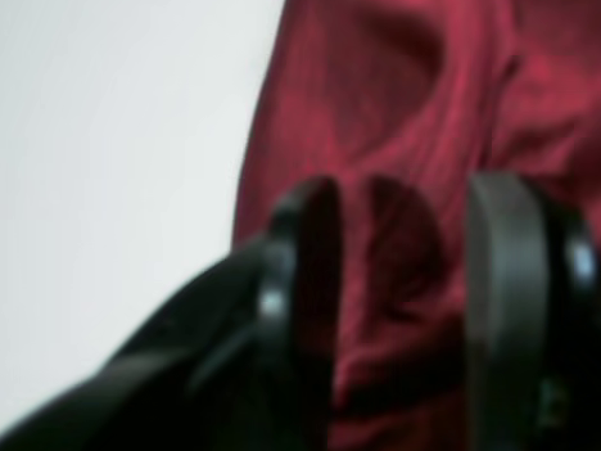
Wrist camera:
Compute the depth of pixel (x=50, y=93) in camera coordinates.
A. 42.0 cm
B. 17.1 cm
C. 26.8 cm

C

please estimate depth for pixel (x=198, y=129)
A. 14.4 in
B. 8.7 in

B

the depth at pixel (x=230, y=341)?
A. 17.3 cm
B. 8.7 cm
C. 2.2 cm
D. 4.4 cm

B

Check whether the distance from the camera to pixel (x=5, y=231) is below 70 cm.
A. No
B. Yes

B

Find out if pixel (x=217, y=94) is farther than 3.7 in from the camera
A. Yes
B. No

A

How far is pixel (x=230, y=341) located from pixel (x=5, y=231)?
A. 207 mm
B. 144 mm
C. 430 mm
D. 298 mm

A

